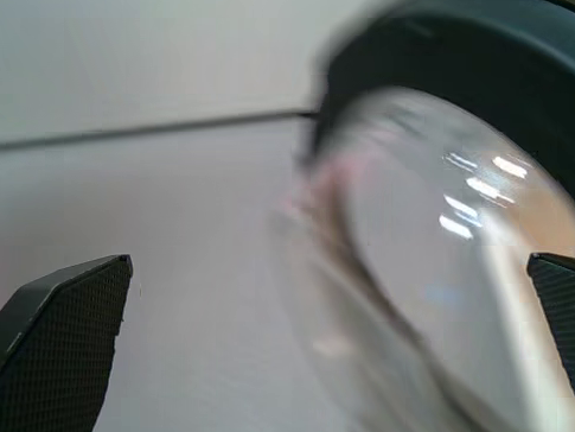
**Question:** Need depth of the spot at (x=465, y=23) from the camera.
**Answer:** ~20.4 cm.

**Question:** What's the straight distance from the spot at (x=346, y=50) over to the spot at (x=506, y=58)?
**Answer:** ~13.0 cm.

**Question:** Which sits in front relative to the camera, the spot at (x=568, y=31) or the spot at (x=471, y=50)?
**Answer:** The spot at (x=568, y=31).

**Question:** How far from the camera would you say the spot at (x=346, y=50) is?
**Answer:** ~30.1 cm.

